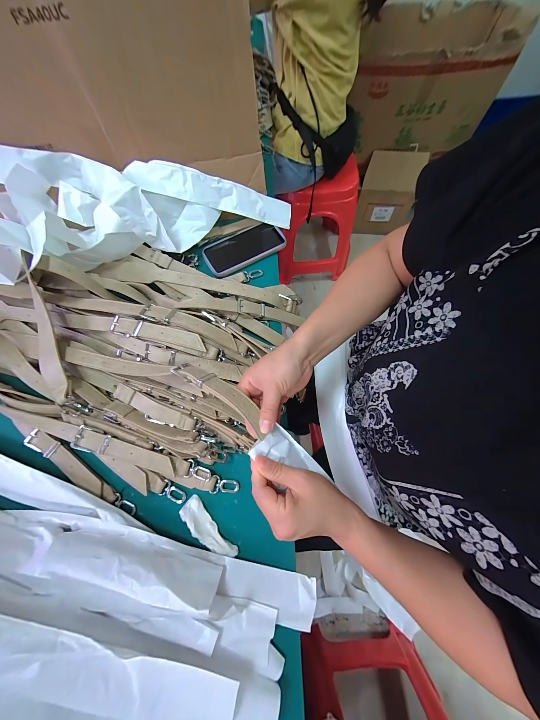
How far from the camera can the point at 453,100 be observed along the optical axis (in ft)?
3.028

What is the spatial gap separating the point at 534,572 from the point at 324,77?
42.09 inches

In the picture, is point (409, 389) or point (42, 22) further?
point (42, 22)

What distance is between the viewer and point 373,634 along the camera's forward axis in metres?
0.829

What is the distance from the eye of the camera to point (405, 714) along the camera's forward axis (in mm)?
779

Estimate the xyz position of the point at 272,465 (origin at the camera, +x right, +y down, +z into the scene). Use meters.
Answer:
(0.003, 0.114, 0.253)

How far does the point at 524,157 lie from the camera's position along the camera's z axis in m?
0.155

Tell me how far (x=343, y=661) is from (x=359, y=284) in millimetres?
1107

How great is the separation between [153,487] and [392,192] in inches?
63.01

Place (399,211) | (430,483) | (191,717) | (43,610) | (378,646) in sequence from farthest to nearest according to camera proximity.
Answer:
(399,211), (378,646), (43,610), (191,717), (430,483)

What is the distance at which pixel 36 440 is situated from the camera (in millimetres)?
381

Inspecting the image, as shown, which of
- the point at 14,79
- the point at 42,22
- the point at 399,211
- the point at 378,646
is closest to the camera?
the point at 42,22

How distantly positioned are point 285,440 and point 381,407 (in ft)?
0.377

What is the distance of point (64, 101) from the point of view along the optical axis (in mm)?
415

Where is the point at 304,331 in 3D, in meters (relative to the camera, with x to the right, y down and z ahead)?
(0.043, -0.036, 0.294)

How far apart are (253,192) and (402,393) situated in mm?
482

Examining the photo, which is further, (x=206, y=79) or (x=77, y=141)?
(x=77, y=141)

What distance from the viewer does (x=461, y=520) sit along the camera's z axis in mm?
180

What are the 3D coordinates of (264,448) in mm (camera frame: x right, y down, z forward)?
(-6, 100, 264)

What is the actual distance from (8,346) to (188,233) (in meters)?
0.372

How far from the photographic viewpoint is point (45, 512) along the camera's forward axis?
337mm

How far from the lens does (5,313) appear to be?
0.434m

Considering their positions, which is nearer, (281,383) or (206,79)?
(281,383)
